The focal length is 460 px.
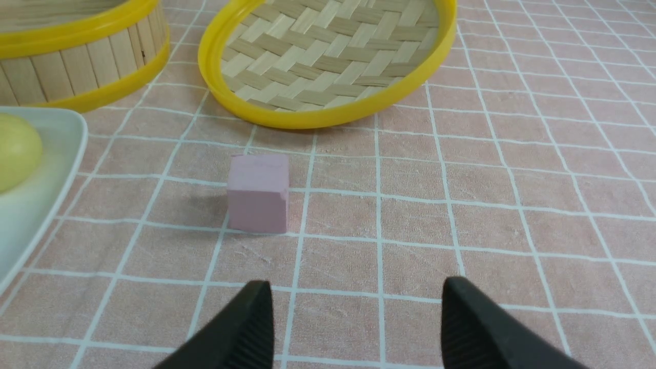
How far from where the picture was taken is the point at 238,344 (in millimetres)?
86

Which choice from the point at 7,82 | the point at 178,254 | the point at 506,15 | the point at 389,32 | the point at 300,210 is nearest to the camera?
the point at 178,254

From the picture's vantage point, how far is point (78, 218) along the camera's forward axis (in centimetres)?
28.6

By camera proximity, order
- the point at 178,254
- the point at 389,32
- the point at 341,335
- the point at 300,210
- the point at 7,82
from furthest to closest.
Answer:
the point at 389,32, the point at 7,82, the point at 300,210, the point at 178,254, the point at 341,335

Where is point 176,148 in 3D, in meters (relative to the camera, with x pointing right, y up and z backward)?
(-0.118, 0.032, -0.340)

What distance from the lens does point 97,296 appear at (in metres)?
0.25

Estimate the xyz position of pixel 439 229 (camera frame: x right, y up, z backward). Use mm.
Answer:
(65, -23, -296)

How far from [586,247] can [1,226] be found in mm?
352

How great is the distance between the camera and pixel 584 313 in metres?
0.26

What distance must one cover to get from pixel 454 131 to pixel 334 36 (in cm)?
14.7

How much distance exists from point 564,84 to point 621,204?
165mm

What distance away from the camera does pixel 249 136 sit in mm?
357

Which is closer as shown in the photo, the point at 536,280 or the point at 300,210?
the point at 536,280

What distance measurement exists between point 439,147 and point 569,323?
159 millimetres

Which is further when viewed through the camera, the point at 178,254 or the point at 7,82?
the point at 7,82

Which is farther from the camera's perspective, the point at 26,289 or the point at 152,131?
the point at 152,131

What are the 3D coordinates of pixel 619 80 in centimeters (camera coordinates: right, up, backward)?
(27.7, 11.1, -45.9)

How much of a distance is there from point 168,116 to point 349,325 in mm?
229

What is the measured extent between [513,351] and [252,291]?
5.6 centimetres

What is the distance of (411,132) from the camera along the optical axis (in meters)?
0.37

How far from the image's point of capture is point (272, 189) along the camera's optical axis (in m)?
0.27

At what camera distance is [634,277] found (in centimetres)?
27.7

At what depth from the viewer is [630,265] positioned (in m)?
0.28
